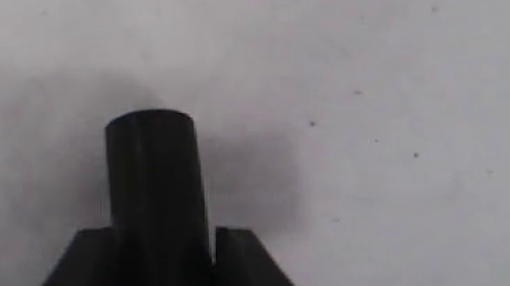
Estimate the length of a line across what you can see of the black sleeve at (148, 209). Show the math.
Real size ≈ 1.6 cm
Edges: (110, 213), (205, 204)
Apparent size = sqrt((205 - 110)^2 + (213 - 204)^2) = 95 px
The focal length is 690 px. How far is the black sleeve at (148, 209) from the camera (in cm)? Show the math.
Distance from the camera = focal length * real size / apparent size = 690 * 1.6 / 95 = 11.6 cm
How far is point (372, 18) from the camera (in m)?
0.17
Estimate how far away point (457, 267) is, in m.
0.17
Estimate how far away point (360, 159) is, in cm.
16.2
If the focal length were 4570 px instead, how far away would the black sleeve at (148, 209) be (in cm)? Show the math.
Distance from the camera = focal length * real size / apparent size = 4570 * 1.6 / 95 = 77.0 cm
